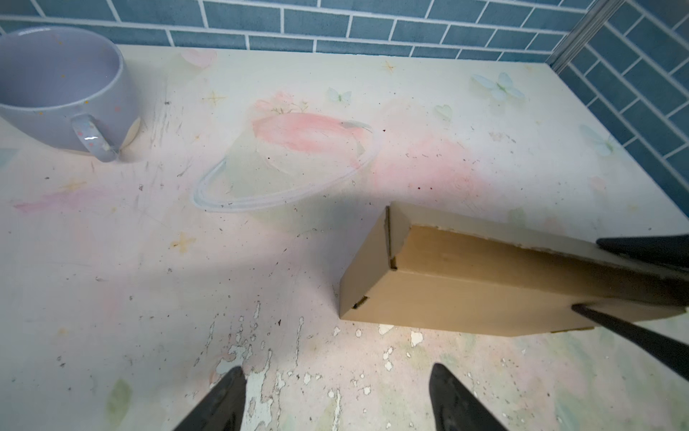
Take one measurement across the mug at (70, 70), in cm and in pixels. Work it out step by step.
Real span ≈ 12.5 cm
Endpoints: (70, 27), (70, 149)
Apparent span = 149 - 27 = 122 px
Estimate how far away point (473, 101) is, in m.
0.48
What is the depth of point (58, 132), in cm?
22.6
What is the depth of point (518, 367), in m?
0.27
